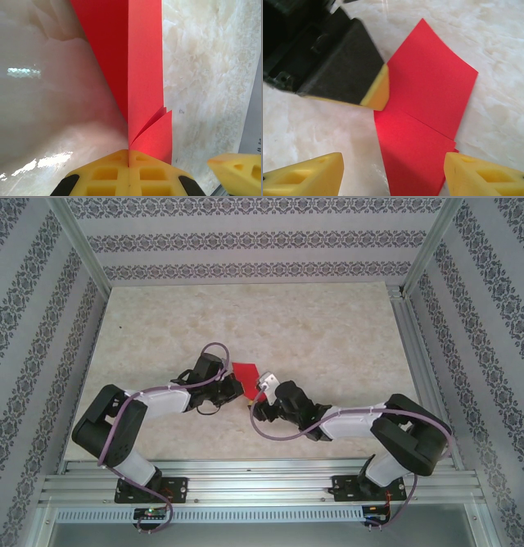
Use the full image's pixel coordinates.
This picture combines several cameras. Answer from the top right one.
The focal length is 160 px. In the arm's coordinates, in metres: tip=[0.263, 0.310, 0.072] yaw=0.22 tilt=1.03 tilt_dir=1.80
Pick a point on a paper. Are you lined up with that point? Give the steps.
Paper: at (426, 102)
Spot straight below the gripper: (394, 174)
Error right in the image ≈ 0.034 m
Error up in the image ≈ 0.068 m
Image right, in the arm's axes = (cos(yaw), sin(yaw)) = (cos(0.22), sin(0.22)) = (0.976, 0.218)
Image up, in the arm's axes = (-sin(yaw), cos(yaw)) = (-0.218, 0.976)
Move = error right * image right + error up * image up = 0.034 * (0.976, 0.218) + 0.068 * (-0.218, 0.976) = (0.018, 0.074) m
New position = tip + move = (0.263, 0.310) + (0.018, 0.074) = (0.281, 0.384) m
Length of the move = sqrt(0.018^2 + 0.074^2) = 0.076 m
Lined up (within 0.02 m)? 0.076 >= 0.02, so no
